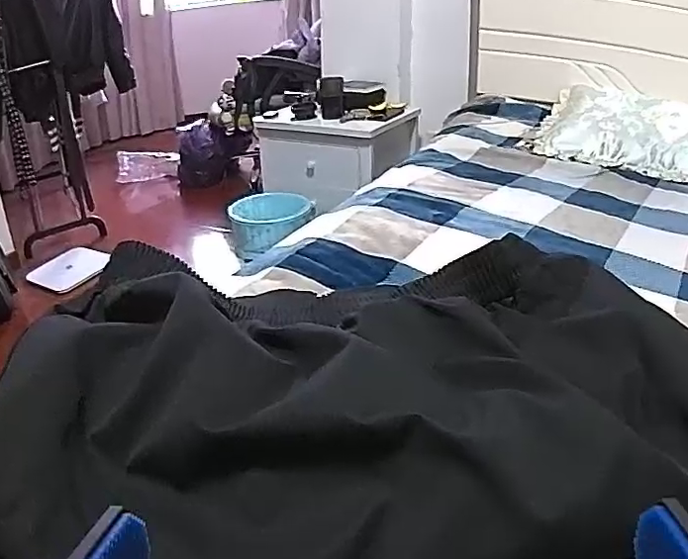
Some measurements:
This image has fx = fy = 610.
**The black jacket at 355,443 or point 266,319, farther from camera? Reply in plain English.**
Of the two, the black jacket at 355,443 and point 266,319, the farther is point 266,319.

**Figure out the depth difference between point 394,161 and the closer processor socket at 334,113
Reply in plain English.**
This photo doesn't show any processor socket.

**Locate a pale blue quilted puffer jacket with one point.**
I can't find the pale blue quilted puffer jacket in this picture.

